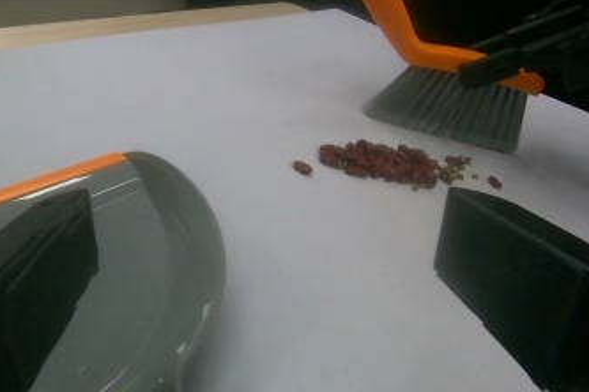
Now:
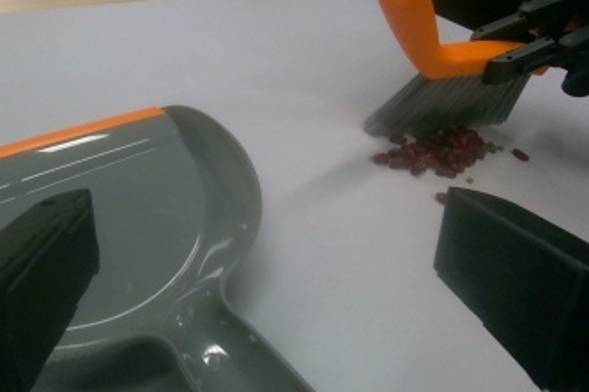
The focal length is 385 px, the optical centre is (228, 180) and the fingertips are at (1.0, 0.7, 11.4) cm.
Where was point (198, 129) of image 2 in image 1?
[160, 176]
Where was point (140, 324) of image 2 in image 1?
out of view
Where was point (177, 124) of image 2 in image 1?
[139, 171]
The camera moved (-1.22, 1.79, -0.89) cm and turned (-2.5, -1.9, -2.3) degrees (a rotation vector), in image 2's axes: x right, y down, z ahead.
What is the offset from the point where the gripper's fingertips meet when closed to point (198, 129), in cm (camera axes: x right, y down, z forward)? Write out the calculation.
Same point in image 1: (160, 176)
Lens distortion: small
Corrected for the turn = (160, 176) rotated by (2.5, 1.9, 2.3) degrees = (174, 157)
Shift in y = 157 − 129 = 28 px
Pixels from centre = 157 − 180 = -23 px
Depth = (focal length × move down − pixels from centre × move ahead) / shift = (385 × 1.79 − (-23) × (-0.89)) / 28 = (689.15 − 20.47) / 28 = 668.68 / 28 = 23.9 cm
Right of the camera = (x − centre x) × depth / focal length = (198 − 228) × 23.9 / 385 = -1.9 cm
Down from the camera = (y − centre y) × depth / focal length = (129 − 180) × 23.9 / 385 = -3.2 cm
Offset = (right, down, depth) − fingertips = (-1.9, -3.2, 23.9) − (1.0, 0.7, 11.4) = (-2.9, -3.9, 12.5) cm
Would closing now pinch that exact spot? no
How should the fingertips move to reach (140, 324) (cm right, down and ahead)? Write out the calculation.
Same point in image 1: out of view, so can't triangulate
Depth ≈ 15.9 cm
Right of the camera = (x − centre x) × depth / focal length = (140 − 228) × 15.9 / 385 = -3.6 cm
Down from the camera = (y − centre y) × depth / focal length = (324 − 180) × 15.9 / 385 = 5.9 cm
Offset = (right, down, depth) − fingertips = (-3.6, 5.9, 15.9) − (1.0, 0.7, 11.4) = (-4.6, 5.2, 4.5) cm
Would closing now pinch that exact spot? no
